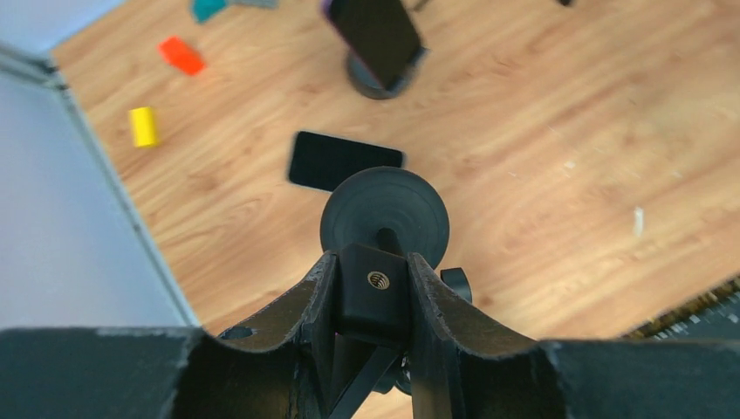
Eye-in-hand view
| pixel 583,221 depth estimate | 46 cm |
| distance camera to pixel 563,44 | 46 cm |
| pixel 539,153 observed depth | 47 cm |
